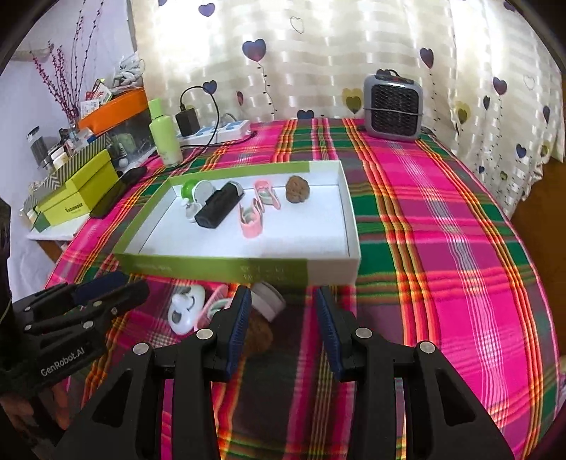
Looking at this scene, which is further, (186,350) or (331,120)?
(331,120)

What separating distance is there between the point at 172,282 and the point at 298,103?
517 millimetres

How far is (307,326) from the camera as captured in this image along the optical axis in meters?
0.148

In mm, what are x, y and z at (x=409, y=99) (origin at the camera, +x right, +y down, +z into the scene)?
(232, -249, 285)

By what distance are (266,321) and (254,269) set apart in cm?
4.1

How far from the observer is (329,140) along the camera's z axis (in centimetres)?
37.5

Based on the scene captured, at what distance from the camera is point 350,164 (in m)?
0.298

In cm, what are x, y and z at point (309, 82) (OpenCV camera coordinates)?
(7.1, -39.3, 45.0)

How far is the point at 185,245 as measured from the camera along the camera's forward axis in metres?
0.222

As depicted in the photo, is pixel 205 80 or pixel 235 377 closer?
pixel 235 377

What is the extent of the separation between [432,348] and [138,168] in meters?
0.553

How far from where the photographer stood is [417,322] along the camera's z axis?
0.429 feet

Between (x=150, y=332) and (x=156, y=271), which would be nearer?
(x=150, y=332)

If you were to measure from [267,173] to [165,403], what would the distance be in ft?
0.856

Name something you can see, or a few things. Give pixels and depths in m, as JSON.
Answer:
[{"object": "white gadget", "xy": [186, 310], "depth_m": 0.146}, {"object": "white cap", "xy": [271, 301], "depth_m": 0.142}, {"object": "loose walnut", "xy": [260, 336], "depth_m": 0.128}]

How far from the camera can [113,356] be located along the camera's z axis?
0.134 meters

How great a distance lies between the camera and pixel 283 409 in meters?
0.107

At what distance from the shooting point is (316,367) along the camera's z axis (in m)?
0.125
